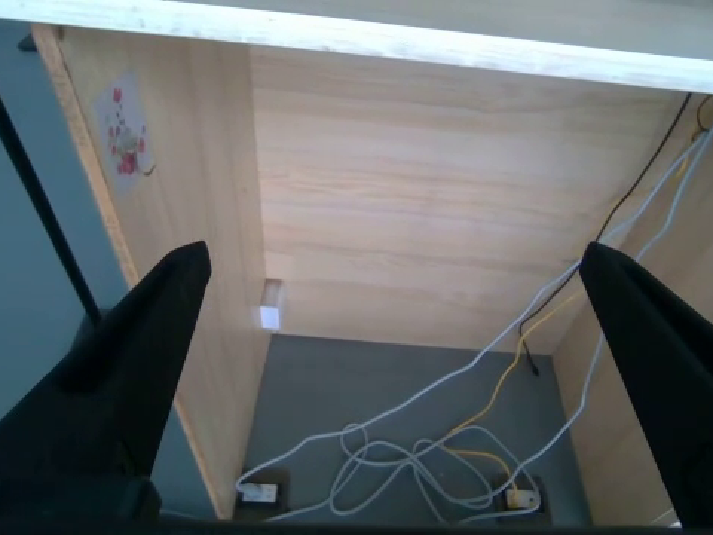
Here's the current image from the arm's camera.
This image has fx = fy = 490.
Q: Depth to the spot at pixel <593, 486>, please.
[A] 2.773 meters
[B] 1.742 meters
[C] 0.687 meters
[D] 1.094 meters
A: D
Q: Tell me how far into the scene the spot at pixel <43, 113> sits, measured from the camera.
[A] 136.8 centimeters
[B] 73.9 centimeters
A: A
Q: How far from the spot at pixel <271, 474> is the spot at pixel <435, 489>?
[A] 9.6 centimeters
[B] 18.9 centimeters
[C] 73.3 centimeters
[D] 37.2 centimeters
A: D
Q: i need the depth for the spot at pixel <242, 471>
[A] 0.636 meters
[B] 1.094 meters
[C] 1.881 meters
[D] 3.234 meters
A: B
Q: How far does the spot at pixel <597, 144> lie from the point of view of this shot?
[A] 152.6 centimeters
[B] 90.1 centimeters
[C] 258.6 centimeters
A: B
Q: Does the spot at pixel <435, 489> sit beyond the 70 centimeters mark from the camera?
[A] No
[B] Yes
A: B
